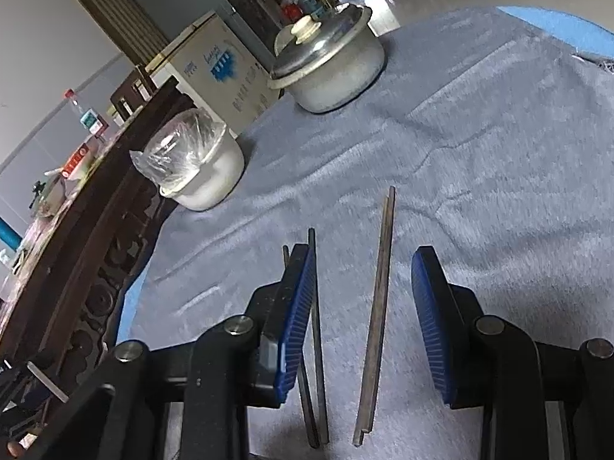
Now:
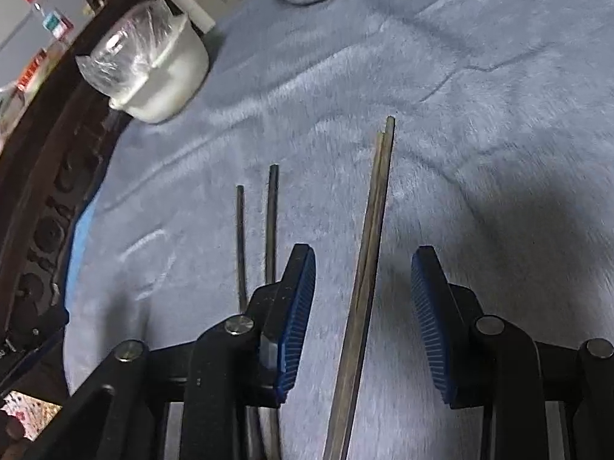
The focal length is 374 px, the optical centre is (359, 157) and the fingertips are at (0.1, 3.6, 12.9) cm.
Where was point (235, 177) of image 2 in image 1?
[279, 241]
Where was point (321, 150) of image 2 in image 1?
[345, 215]
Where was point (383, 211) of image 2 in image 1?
[390, 244]
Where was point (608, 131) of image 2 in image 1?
[532, 172]
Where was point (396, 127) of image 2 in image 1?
[396, 192]
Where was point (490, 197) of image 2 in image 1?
[458, 224]
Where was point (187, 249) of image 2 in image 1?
[241, 297]
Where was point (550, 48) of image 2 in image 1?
[496, 125]
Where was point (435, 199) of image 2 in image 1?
[423, 231]
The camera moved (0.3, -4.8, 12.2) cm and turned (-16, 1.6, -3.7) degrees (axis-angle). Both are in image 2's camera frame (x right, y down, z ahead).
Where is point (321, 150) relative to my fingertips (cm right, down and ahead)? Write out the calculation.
In image 1: (345, 215)
Lens distortion: small
With the camera's turn undone = (345, 215) rotated by (16, -1.6, 3.7) degrees = (334, 109)
Shift in y = 109 - 150 = -41 px
Pixels from centre = 109 - 157 = -48 px
Depth = (focal length · move down - pixels from centre · move ahead) / shift = (374 · (-4.8) - (-48) · 12.2) / (-41) = (-1795.2 - (-585.6)) / (-41) = -1209.6 / (-41) = 29.5 cm
Right of the camera = (x - centre x) · depth / focal length = (321 - 359) · 29.5 / 374 = -3.0 cm
Down from the camera = (y - centre y) · depth / focal length = (150 - 157) · 29.5 / 374 = -0.6 cm
Offset = (right, down, depth) - fingertips = (-3.0, -0.6, 29.5) - (0.1, 3.6, 12.9) = (-3.1, -4.2, 16.6) cm
Between the fingers? no
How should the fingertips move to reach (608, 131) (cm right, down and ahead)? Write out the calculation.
In image 1: (532, 172)
Lens distortion: too large to triangulate
Estimated depth ≈ 17.8 cm
Right of the camera ≈ 14.2 cm
Down from the camera ≈ -1.4 cm
Offset = (right, down, depth) - fingertips = (14.2, -1.4, 17.8) - (0.1, 3.6, 12.9) = (14.1, -5.0, 4.9) cm
Between the fingers? no
